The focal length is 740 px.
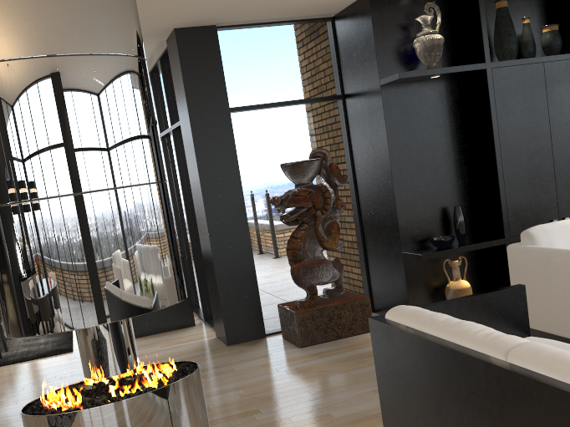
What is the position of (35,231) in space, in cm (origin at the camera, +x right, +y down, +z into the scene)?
(-108, 8, 325)

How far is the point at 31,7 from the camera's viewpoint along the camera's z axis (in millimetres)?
3231

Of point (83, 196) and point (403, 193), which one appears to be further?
point (403, 193)

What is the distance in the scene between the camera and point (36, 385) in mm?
6109

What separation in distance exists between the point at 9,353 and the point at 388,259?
13.2ft

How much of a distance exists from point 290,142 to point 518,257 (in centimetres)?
262

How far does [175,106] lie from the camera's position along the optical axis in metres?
7.52

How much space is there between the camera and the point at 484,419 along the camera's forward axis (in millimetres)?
2423

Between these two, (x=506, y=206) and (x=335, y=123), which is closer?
(x=506, y=206)

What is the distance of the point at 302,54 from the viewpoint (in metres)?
6.75

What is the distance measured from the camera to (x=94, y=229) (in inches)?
131

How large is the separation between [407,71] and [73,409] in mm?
3969

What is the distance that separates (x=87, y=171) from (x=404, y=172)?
3.36 meters

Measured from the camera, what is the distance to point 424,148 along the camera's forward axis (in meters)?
6.16

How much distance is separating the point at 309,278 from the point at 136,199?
111 inches

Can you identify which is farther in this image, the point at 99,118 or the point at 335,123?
the point at 335,123

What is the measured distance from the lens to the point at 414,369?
290 cm

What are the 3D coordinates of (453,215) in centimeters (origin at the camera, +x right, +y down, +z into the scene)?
(141, 1, 613)

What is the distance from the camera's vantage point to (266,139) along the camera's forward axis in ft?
21.8

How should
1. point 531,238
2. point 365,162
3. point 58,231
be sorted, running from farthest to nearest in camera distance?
point 365,162 > point 531,238 > point 58,231

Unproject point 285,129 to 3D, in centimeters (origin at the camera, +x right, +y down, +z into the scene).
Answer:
(1, -75, 671)

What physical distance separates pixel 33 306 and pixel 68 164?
0.64 metres

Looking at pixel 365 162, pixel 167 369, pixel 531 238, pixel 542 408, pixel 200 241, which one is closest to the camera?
pixel 542 408
